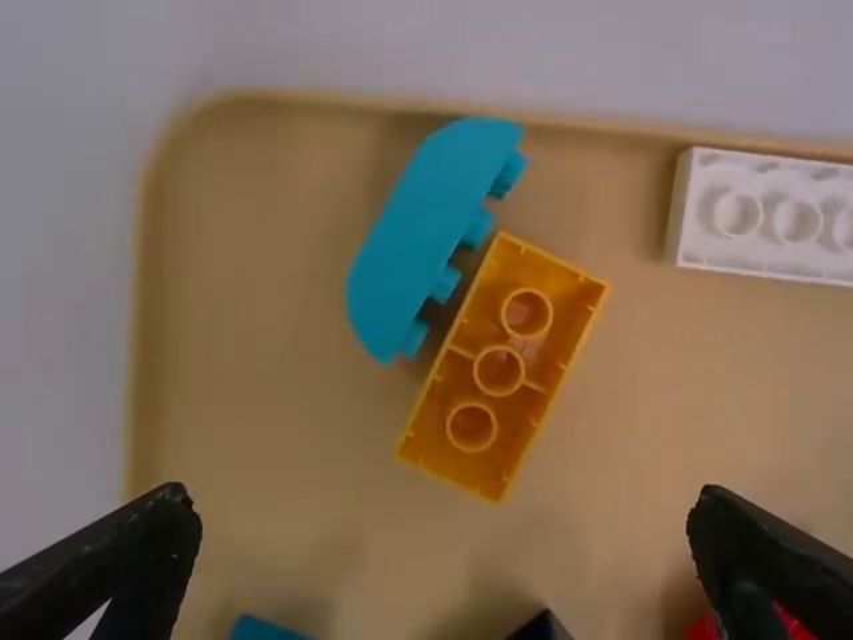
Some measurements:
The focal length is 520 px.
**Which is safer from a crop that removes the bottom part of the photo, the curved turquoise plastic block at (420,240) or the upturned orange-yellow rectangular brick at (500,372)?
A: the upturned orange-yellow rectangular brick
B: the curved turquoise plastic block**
B

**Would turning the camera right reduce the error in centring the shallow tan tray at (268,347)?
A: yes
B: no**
B

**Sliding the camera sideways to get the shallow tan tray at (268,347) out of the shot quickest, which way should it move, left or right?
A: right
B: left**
A

